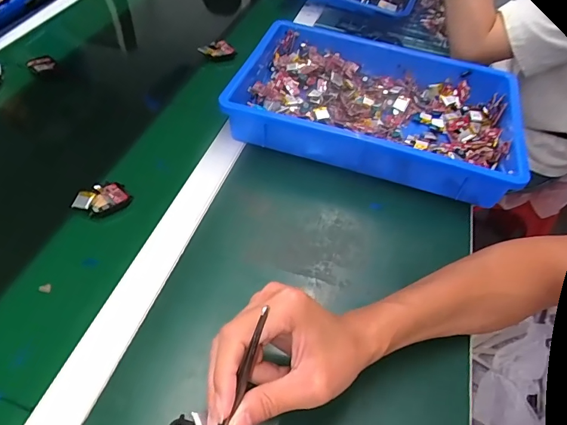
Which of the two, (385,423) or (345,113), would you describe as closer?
(385,423)

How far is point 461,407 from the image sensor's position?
0.360 meters

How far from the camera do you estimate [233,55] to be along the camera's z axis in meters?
0.701

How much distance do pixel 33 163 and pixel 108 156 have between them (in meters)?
0.198

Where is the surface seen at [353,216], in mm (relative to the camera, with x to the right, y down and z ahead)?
(82, 5, 492)

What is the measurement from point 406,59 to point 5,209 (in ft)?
3.796

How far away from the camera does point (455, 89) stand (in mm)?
636

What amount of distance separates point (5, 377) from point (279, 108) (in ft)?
1.362

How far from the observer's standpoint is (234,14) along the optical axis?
2006 mm

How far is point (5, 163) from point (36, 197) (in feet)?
0.402

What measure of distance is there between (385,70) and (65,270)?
52.6cm

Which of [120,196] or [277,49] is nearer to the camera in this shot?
[120,196]

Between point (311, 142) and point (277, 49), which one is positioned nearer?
point (311, 142)

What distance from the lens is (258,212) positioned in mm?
499

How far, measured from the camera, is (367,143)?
488 mm

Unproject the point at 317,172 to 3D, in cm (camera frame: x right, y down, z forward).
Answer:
(4.4, -5.2, 54.4)

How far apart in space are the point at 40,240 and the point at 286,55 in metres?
1.015

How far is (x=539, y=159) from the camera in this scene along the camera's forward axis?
868 mm

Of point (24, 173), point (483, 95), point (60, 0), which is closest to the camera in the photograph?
point (483, 95)

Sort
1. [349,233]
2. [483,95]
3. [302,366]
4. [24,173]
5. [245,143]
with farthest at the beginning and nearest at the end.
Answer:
[24,173] → [483,95] → [245,143] → [349,233] → [302,366]

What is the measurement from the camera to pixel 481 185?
1.584ft

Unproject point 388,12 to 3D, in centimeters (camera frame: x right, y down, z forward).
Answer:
(20.2, -38.4, 80.3)

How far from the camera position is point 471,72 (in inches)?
24.26
